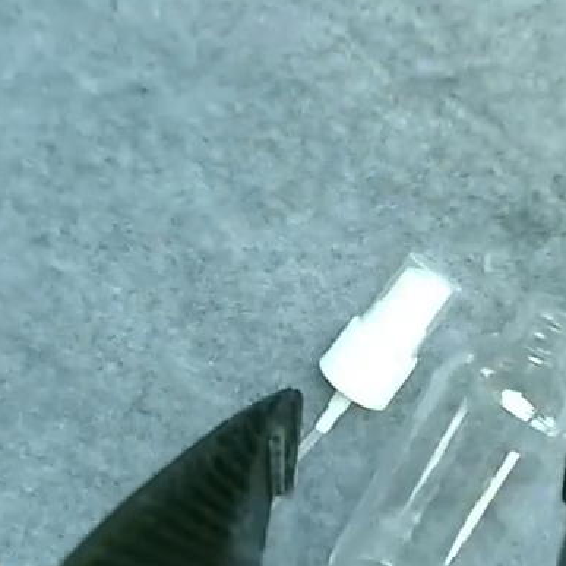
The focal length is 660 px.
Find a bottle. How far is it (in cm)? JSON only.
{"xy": [457, 481], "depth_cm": 20.9}
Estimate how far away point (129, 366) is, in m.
0.20
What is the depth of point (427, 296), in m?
0.18
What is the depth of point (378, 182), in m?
0.18
